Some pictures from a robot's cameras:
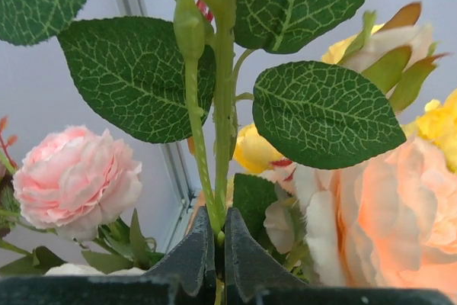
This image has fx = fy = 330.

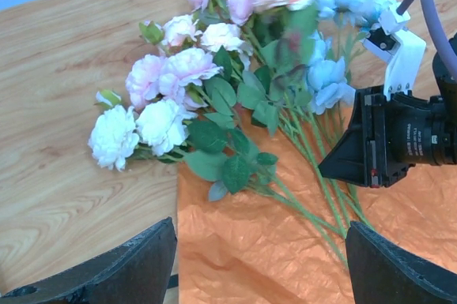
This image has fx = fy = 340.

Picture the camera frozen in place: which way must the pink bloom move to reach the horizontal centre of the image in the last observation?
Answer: right
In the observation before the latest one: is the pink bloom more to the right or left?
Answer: left
